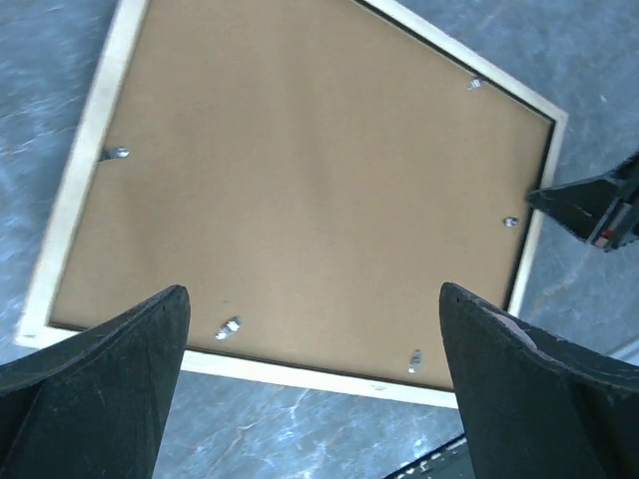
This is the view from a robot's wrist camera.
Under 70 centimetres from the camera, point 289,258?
yes
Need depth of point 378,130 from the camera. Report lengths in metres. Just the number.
0.38
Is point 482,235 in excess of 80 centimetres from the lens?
no
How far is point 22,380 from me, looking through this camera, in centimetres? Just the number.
7
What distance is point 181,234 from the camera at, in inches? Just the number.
13
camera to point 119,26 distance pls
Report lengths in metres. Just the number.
0.29
